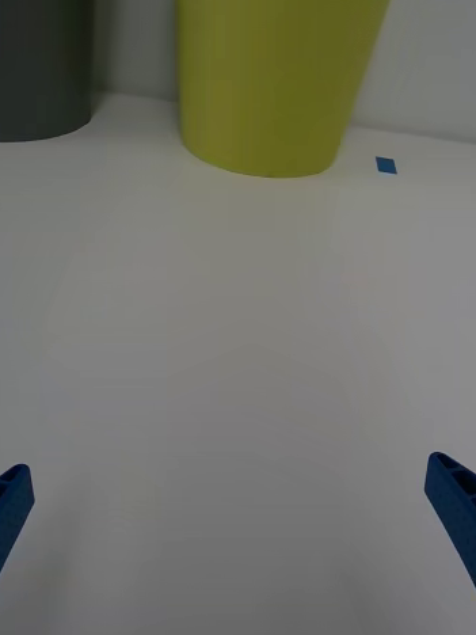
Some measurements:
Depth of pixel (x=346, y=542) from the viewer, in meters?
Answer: 0.219 meters.
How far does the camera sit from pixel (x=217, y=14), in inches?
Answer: 15.7 inches.
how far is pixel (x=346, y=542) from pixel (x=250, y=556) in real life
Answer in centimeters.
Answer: 4.1 centimeters.
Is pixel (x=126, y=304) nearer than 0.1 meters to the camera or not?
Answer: No.
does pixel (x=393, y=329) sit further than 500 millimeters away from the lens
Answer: No.
